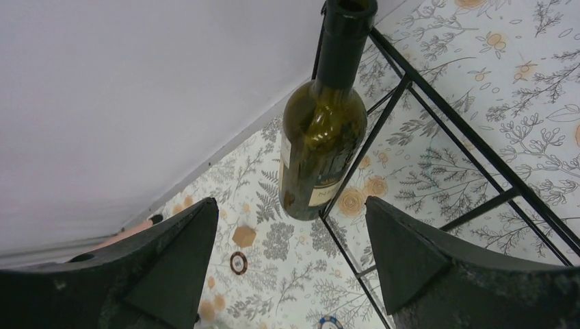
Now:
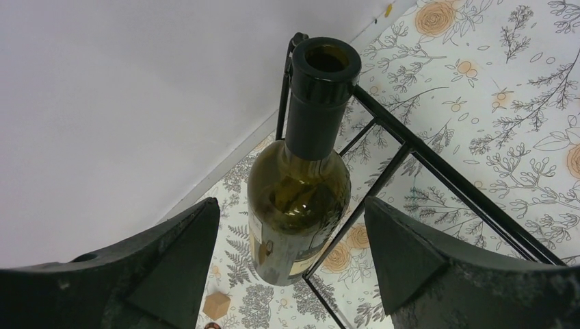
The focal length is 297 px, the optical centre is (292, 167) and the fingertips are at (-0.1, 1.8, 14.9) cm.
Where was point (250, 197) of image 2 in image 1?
[285, 127]
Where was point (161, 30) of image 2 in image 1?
out of view
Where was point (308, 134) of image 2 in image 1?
[334, 66]
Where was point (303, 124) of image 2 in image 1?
[330, 56]
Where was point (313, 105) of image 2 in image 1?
[339, 39]
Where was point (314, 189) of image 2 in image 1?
[336, 117]
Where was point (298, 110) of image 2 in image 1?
[327, 43]
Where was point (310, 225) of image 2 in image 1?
[329, 149]
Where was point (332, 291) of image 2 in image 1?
[345, 233]
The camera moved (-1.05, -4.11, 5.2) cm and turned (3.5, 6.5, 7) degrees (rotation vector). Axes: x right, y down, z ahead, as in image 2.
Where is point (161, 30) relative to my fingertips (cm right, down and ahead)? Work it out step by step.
Match in image 1: out of view, so can't triangulate
Estimated depth ≈ 22.3 cm
Right of the camera ≈ -10.0 cm
Down from the camera ≈ -10.4 cm
From the fingertips = (right, down, depth) - fingertips = (-10.0, -10.4, 22.3) - (-0.1, 1.8, 14.9) = (-9.9, -12.2, 7.4) cm
If I closed now, would that point be between the fingertips? no
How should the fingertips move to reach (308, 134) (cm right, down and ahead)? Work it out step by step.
Match in image 1: (334, 66)
Lens distortion: small
With the camera's turn undone = (334, 66) rotated by (-3.5, -6.5, -7) degrees = (288, 84)
Parallax in y = 84 - 134 = -50 px
Pixels from centre = 84 - 167 = -83 px
Depth = (focal length × move down - pixels from centre × move ahead) / parallax = (297 × (-4.11) - (-83) × 5.2) / (-50) = (-1220.67 - (-431.6)) / (-50) = -789.07 / (-50) = 15.8 cm
Right of the camera = (x - centre x) × depth / focal length = (308 - 292) × 15.8 / 297 = 0.9 cm
Down from the camera = (y - centre y) × depth / focal length = (134 - 167) × 15.8 / 297 = -1.8 cm
From the fingertips = (right, down, depth) - fingertips = (0.9, -1.8, 15.8) - (-0.1, 1.8, 14.9) = (1.0, -3.6, 0.9) cm
If I closed now, would that point be between the fingertips? no
